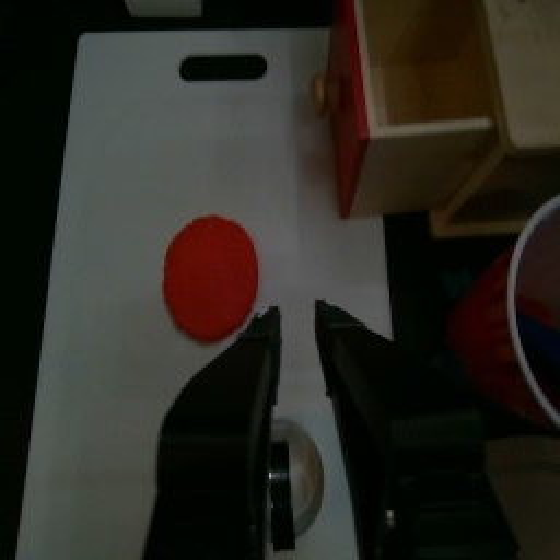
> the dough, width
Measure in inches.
2.6
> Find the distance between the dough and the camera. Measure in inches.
9.4
